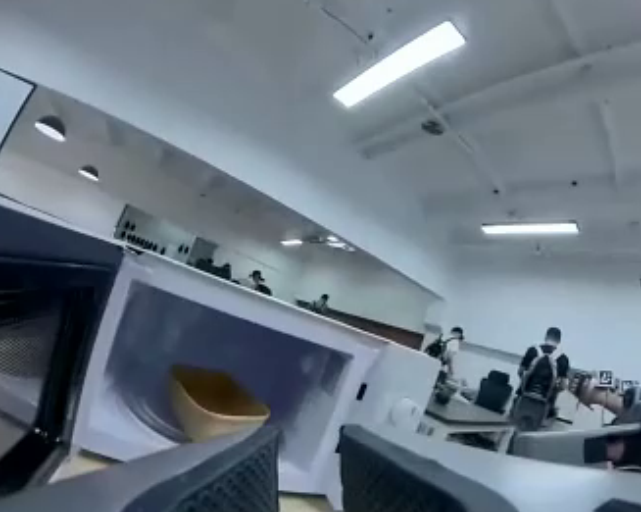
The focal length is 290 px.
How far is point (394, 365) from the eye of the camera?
35.3 cm

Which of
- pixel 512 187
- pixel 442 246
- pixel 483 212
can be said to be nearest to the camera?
pixel 512 187

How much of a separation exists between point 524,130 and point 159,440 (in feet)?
11.682

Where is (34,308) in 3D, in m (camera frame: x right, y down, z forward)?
(-0.181, 0.030, 0.139)

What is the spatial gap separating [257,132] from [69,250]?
127.76 inches

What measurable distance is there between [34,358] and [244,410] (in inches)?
10.75

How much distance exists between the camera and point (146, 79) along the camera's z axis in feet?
7.799

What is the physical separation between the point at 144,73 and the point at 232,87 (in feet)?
2.927

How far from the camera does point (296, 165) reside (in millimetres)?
3362

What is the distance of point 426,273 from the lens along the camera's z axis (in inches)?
184.17

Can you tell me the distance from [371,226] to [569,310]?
3.127 metres

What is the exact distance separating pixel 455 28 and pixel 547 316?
13.272ft

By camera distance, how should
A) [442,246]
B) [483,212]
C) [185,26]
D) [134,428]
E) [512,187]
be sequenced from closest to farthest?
1. [134,428]
2. [185,26]
3. [512,187]
4. [483,212]
5. [442,246]

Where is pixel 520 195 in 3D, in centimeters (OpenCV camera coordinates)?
(257.8, -82.2, 344.9)

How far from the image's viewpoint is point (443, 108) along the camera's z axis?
2798 mm

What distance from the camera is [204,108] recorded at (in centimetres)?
273.1

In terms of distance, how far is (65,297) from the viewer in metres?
0.185

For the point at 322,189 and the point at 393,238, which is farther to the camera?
the point at 393,238

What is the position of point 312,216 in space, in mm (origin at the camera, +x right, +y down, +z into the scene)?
(-92, -469, 3515)

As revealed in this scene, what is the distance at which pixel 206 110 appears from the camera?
9.003 ft

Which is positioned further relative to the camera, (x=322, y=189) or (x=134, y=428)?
(x=322, y=189)

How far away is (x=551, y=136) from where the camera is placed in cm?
249.1
